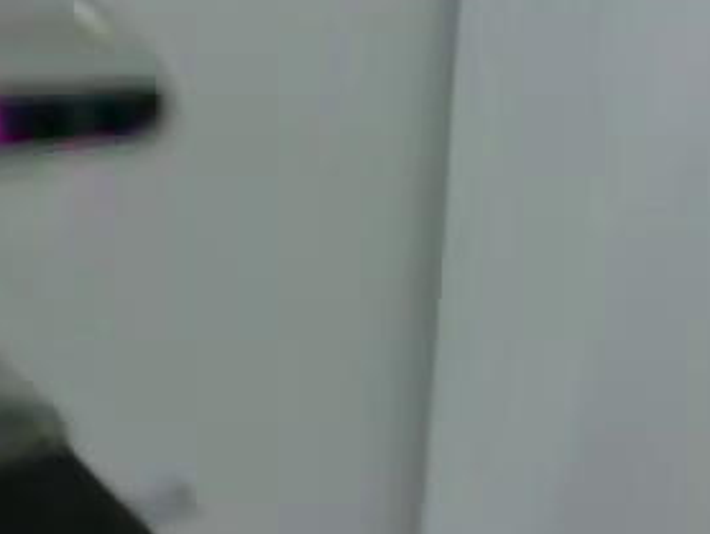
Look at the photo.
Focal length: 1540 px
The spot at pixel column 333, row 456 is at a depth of 87.2 centimeters.
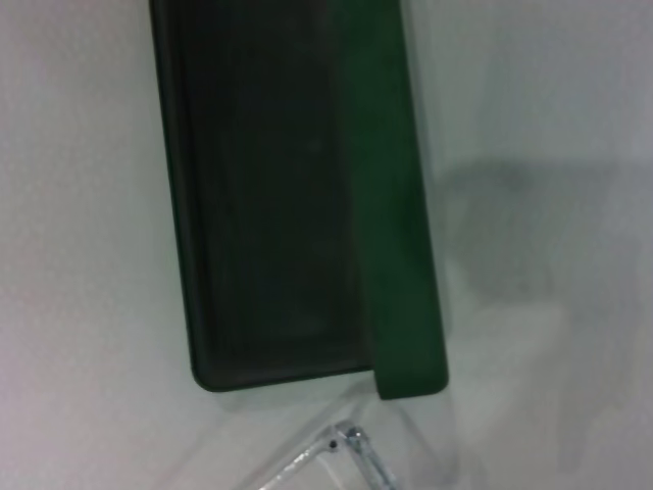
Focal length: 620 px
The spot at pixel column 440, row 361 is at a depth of 14.7 centimeters.
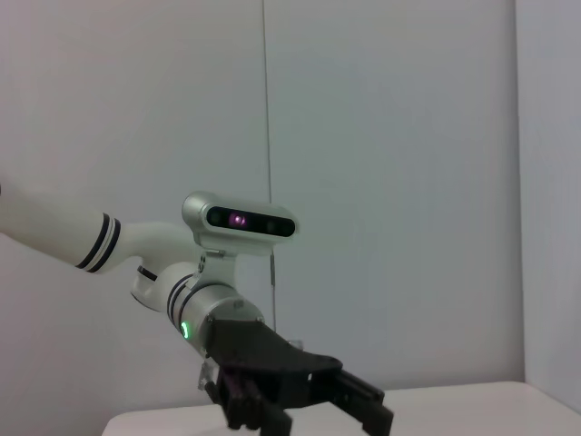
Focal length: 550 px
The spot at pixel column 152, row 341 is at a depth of 75.3 centimeters.
